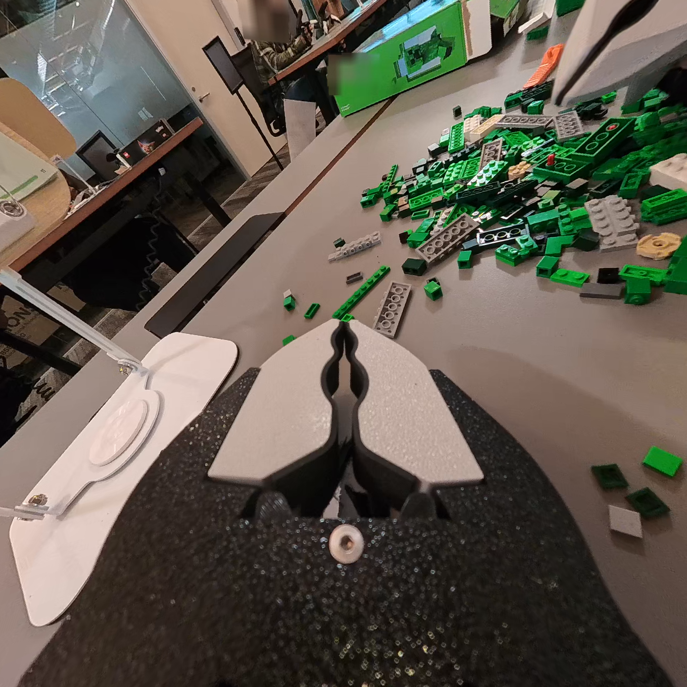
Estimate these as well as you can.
How far does the camera sit from pixel (115, 384)? In centimetres, please.
35.0 cm.
What's the 3D distance the long grey laminate table at pixel (520, 390) to pixel (66, 259)? In centimetres, please.
About 164.3 cm apart.
I'm wondering how far pixel (438, 382) is from pixel (176, 378). In centimetres, please.
Around 27.8 cm, point to point.
From where this photo was taken, how far away is pixel (543, 178)? In centimetres, please.
It's 21.6 cm away.
Is it more than 30 cm from the camera to the long grey laminate table at pixel (520, 390)? Write 1 for yes and 0 for no.
0
Is pixel (364, 26) located more distant from the camera compared to pixel (176, 378)? Write 1 for yes and 0 for no.
1
